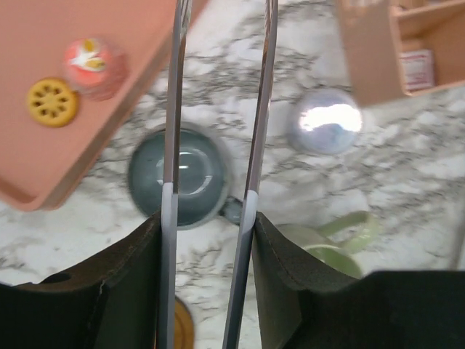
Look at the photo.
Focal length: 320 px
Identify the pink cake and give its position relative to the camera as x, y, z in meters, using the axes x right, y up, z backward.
(-0.110, 0.100, -0.267)

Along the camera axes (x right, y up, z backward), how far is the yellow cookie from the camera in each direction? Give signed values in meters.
(-0.159, 0.070, -0.289)

